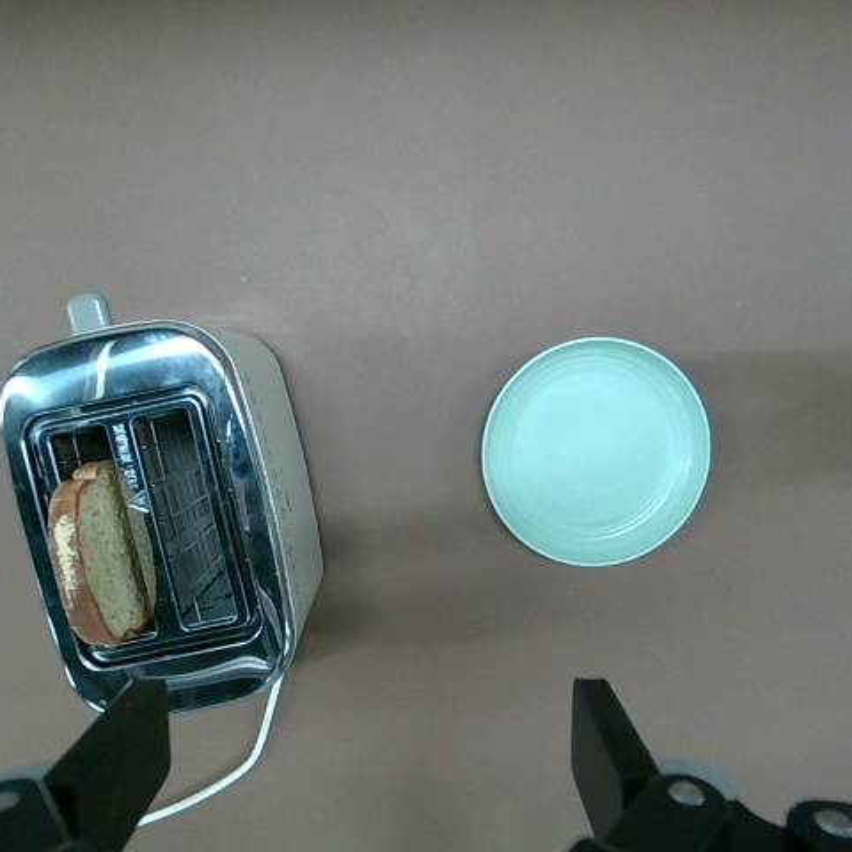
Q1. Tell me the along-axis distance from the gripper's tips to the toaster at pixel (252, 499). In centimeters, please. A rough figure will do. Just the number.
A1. 26

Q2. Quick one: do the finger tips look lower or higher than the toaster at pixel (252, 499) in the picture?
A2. lower

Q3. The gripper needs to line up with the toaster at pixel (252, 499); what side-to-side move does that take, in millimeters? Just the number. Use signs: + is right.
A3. -91

